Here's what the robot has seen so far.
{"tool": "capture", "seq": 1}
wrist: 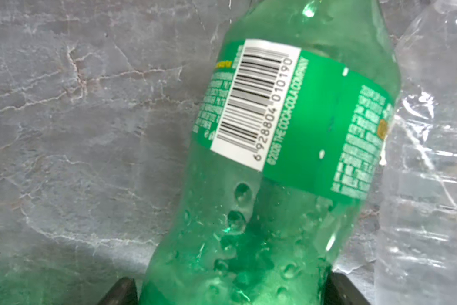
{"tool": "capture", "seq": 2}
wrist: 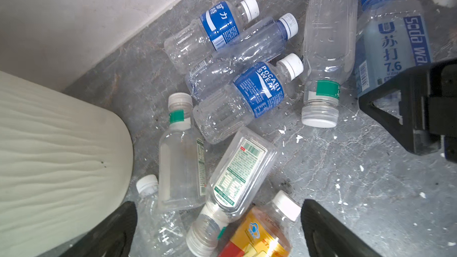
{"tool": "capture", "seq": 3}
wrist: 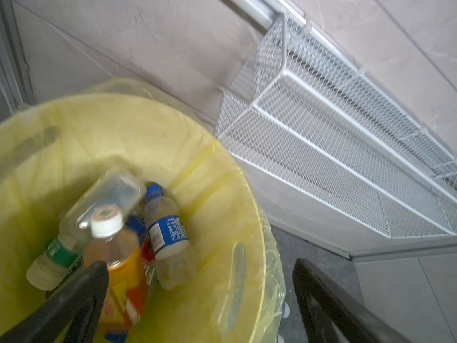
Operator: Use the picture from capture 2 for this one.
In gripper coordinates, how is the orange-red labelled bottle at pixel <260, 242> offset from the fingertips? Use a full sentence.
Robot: The orange-red labelled bottle at pixel <260, 242> is 4.6 cm to the right, 11.0 cm down and 4.5 cm forward.
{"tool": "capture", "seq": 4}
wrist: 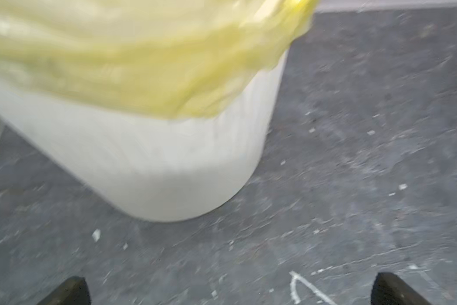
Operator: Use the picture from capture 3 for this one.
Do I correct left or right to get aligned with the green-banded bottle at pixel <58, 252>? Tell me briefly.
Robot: For the green-banded bottle at pixel <58, 252>, it's left.
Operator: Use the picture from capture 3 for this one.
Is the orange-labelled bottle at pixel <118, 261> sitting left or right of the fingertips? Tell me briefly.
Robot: Hmm, left.
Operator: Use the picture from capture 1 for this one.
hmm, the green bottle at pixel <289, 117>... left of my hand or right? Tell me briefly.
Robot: I'm going with right.
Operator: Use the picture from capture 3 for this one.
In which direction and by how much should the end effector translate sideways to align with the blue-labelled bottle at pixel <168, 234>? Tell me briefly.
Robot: Should be 5.0 cm to the left.
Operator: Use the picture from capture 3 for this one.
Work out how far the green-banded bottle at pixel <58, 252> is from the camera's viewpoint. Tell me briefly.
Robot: Roughly 25.7 cm from the viewpoint.
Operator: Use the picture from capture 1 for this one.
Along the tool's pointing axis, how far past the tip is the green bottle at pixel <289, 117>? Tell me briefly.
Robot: Roughly 0.7 cm.
